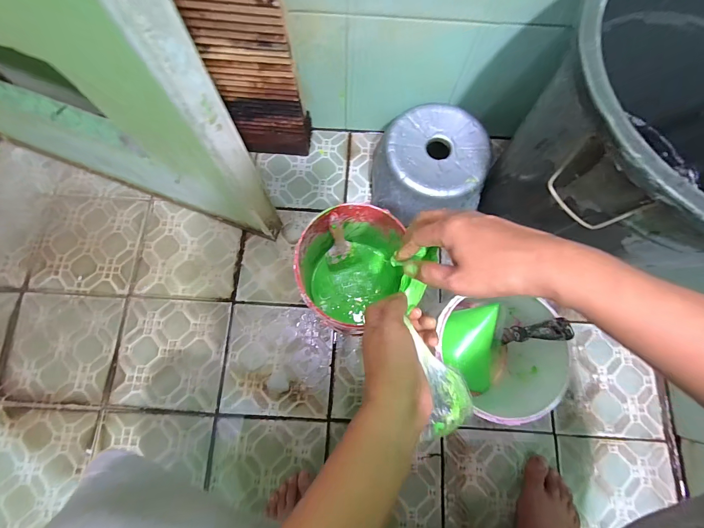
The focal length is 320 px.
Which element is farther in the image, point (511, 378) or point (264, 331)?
point (264, 331)

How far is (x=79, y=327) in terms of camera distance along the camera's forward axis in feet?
2.02

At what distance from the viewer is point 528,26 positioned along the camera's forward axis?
480 mm

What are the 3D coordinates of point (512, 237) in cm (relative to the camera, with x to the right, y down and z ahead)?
(12.3, -2.0, 24.2)

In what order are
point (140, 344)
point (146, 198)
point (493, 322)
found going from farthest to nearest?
point (146, 198) > point (140, 344) > point (493, 322)

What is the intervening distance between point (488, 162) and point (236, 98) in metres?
0.46

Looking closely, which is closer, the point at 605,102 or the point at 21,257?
the point at 605,102

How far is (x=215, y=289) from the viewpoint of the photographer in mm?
628

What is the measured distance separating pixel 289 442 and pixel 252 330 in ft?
0.69

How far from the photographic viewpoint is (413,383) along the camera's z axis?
0.26 m

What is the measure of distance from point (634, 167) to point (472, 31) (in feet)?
1.18

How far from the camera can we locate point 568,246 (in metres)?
0.23

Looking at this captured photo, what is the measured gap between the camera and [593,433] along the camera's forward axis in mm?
567

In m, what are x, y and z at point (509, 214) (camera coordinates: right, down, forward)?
(0.281, -0.089, 0.568)

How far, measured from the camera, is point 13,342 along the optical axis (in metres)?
0.61

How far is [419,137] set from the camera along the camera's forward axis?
57.3 centimetres

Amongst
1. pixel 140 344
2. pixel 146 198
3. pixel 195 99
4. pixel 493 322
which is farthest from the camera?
pixel 146 198

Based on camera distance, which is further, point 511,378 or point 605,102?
point 511,378

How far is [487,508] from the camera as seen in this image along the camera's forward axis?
53.9 cm

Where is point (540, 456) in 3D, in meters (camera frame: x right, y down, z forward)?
(0.323, 0.330, 0.545)

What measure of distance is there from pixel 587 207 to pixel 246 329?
0.57 metres

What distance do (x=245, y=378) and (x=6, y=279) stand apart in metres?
0.53

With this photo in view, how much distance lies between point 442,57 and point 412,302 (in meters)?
0.45
